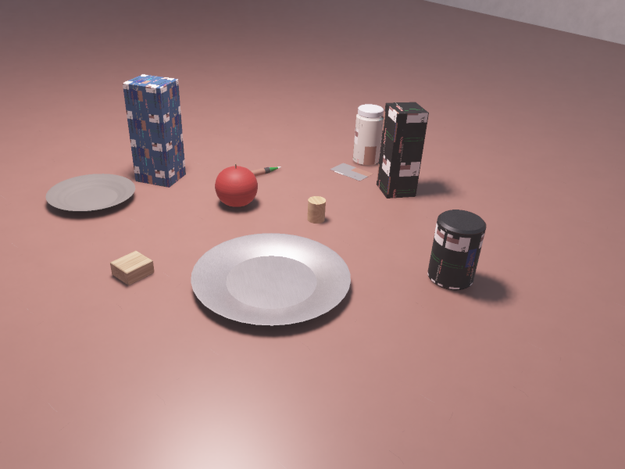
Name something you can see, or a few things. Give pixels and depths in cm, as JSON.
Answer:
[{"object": "jar", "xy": [368, 134], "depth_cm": 122.8}, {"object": "cylinder", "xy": [316, 209], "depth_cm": 101.4}, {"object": "plate", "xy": [90, 192], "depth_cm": 108.8}, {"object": "block", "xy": [132, 267], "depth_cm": 83.7}]

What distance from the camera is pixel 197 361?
2.312 feet

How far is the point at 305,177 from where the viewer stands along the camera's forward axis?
1.207m

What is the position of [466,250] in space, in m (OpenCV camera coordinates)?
(0.233, 0.024, 0.822)

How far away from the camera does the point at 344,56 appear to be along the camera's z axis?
2.232m

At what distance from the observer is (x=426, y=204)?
111.9cm

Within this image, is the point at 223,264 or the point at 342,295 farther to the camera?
the point at 223,264

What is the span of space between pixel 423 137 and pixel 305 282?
416mm

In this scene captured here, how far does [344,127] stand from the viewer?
4.903ft

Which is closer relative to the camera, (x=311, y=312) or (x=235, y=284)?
(x=311, y=312)

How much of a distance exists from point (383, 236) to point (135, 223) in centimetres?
45.6

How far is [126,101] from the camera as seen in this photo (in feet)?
3.478

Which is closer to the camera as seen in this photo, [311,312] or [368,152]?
[311,312]

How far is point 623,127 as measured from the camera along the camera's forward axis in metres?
1.608

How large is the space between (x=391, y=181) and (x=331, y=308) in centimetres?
41.6

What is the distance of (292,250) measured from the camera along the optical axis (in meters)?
0.927

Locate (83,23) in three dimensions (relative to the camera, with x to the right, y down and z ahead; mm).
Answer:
(-1089, -1007, 2594)

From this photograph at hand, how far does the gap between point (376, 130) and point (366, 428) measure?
760mm
